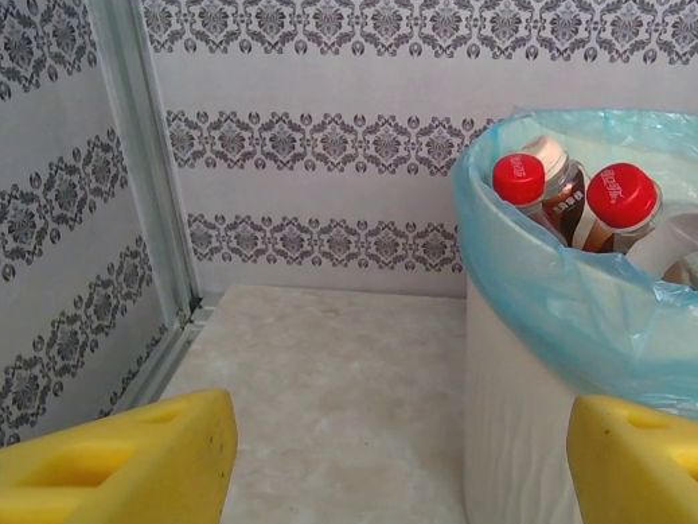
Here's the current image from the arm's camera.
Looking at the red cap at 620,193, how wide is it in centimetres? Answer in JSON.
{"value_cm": 3.1}
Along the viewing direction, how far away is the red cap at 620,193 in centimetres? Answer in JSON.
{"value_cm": 25.4}
